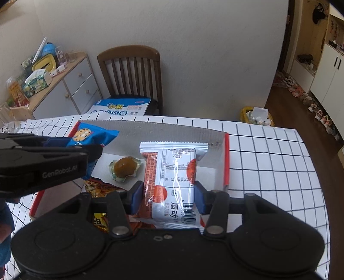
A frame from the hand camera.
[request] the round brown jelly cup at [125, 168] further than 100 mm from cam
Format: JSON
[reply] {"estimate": true}
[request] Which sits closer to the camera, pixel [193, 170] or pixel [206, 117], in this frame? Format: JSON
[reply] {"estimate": "pixel [193, 170]"}
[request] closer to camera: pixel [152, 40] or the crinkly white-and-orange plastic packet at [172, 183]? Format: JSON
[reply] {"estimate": "crinkly white-and-orange plastic packet at [172, 183]"}
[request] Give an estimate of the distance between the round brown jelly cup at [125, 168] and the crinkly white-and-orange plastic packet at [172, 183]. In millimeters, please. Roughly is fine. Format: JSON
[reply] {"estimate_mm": 182}
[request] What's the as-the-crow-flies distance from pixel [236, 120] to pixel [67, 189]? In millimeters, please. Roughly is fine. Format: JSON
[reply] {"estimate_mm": 1238}
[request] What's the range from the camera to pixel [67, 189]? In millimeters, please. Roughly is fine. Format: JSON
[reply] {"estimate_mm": 250}
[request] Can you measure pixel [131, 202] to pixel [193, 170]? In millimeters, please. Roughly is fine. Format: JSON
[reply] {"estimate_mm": 63}
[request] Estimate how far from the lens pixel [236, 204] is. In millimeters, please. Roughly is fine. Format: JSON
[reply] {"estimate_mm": 82}
